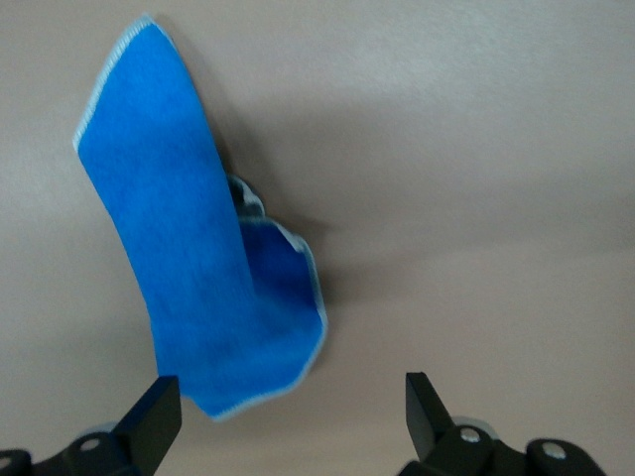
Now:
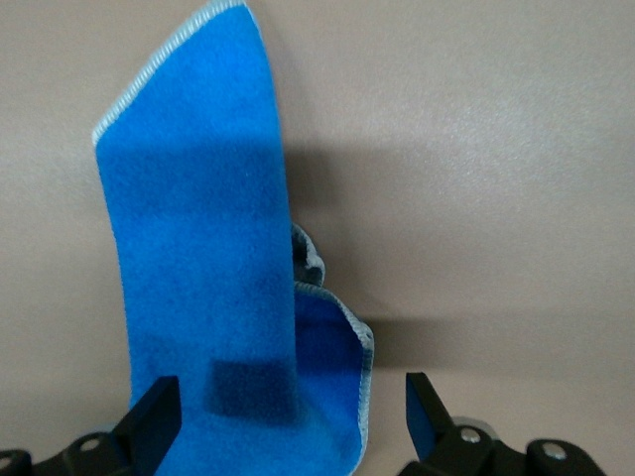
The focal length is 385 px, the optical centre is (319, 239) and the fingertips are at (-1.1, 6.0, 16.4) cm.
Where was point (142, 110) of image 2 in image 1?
[102, 118]
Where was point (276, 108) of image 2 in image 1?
[194, 94]
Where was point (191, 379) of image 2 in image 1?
[183, 295]
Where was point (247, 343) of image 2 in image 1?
[211, 261]
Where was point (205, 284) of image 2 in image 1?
[176, 229]
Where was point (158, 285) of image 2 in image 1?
[147, 239]
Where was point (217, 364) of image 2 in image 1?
[196, 280]
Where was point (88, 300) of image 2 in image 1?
[104, 265]
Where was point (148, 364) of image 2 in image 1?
[156, 296]
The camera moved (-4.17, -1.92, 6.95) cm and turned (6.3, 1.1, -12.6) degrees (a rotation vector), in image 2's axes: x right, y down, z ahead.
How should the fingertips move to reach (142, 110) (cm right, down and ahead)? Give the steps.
Match in image 1: (102, 118)
Lens distortion: small, but the shift is too small to rely on once the turn is undone
Estimated depth ≈ 17.2 cm
Right of the camera = (x − centre x) × depth / focal length = (142 − 319) × 17.2 / 385 = -7.9 cm
Down from the camera = (y − centre y) × depth / focal length = (110 − 239) × 17.2 / 385 = -5.8 cm
Offset = (right, down, depth) − fingertips = (-7.9, -5.8, 17.2) − (-1.1, 6.0, 16.4) = (-6.8, -11.8, 0.8) cm
Between the fingers? no
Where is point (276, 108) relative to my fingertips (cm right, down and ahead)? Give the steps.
Match in image 1: (194, 94)
Lens distortion: small
With the camera's turn undone = (194, 94) rotated by (-6.3, -1.1, 12.6) degrees = (220, 116)
Disparity in x = 220 − 276 = -56 px
Pixels from centre = 220 − 319 = -99 px
Depth = (focal length × move right − pixels from centre × move ahead) / disparity = (385 × (-4.17) − (-99) × 6.95) / (-56) = (-1605.45 − (-688.05)) / (-56) = -917.4 / (-56) = 16.4 cm
Right of the camera = (x − centre x) × depth / focal length = (276 − 319) × 16.4 / 385 = -1.8 cm
Down from the camera = (y − centre y) × depth / focal length = (108 − 239) × 16.4 / 385 = -5.6 cm
Offset = (right, down, depth) − fingertips = (-1.8, -5.6, 16.4) − (-1.1, 6.0, 16.4) = (-0.7, -11.6, 0.0) cm
Between the fingers? no
